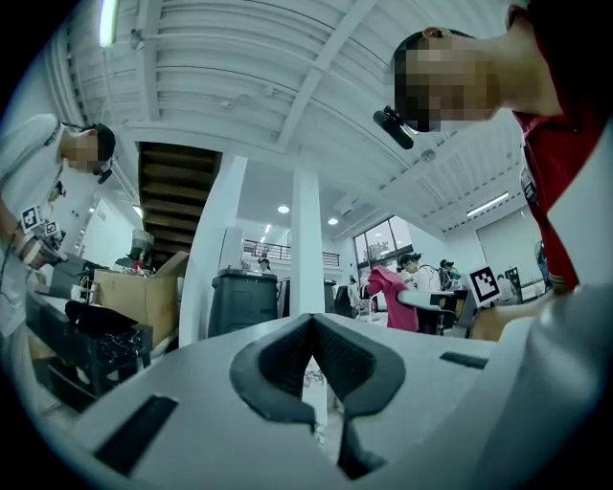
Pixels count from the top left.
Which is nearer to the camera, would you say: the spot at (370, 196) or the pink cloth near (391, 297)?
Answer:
pink cloth near (391, 297)
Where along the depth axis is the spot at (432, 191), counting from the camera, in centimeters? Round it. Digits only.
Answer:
240
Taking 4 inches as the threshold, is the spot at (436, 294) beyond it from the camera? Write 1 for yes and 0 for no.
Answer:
1
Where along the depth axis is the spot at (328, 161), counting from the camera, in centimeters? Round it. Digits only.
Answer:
194
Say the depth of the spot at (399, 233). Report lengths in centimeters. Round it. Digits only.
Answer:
568
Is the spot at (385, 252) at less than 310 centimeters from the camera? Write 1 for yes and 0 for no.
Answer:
0
